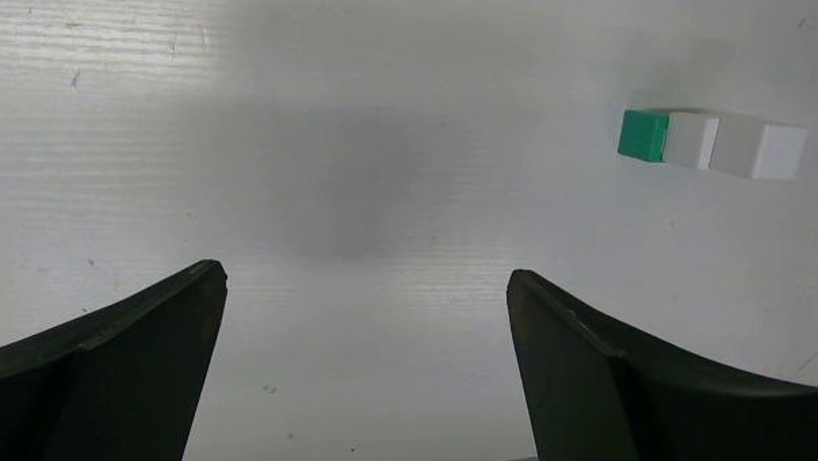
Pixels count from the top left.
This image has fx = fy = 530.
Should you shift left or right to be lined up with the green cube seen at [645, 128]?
right

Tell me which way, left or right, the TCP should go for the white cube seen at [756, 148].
right

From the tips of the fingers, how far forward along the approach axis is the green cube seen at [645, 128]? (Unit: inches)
roughly 6.9 in

